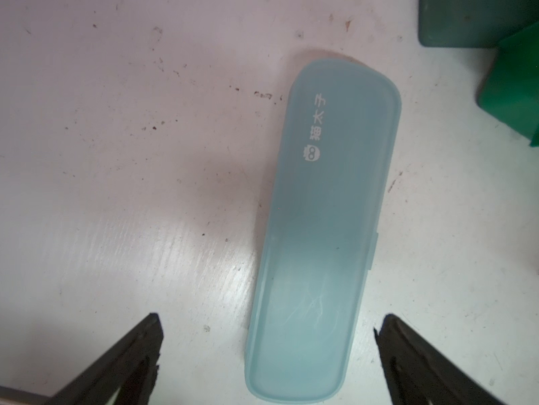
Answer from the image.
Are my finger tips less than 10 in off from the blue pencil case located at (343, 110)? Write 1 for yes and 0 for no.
1
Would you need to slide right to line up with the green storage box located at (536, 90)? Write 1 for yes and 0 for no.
1
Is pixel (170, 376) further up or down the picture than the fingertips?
down
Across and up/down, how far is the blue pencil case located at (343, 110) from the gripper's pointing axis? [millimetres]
46 to the right; 70 up
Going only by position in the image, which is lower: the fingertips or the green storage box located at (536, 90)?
the fingertips
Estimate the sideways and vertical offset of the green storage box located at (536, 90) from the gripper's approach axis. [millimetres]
161 to the right; 81 up
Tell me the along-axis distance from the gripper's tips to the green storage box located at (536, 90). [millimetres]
86
